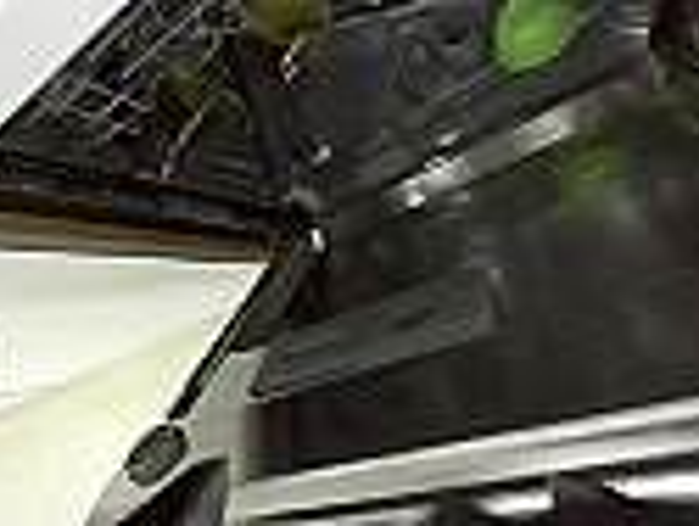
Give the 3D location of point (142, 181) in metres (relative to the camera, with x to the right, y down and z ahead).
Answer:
(-0.224, -0.088, 0.532)

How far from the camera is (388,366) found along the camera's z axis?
0.302 metres

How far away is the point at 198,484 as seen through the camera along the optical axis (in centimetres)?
10.1

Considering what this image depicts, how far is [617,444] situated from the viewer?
18.0 cm

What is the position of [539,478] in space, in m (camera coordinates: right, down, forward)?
(0.068, 0.078, 0.187)

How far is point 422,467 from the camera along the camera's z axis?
0.216 metres

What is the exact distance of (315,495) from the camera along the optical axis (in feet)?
0.776

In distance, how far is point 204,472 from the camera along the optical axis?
10.8 cm

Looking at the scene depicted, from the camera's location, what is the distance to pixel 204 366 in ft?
1.674

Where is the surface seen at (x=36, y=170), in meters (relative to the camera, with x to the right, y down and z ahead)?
(-0.277, -0.082, 0.428)

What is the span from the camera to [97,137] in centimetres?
46.9

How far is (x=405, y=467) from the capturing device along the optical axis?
221 mm
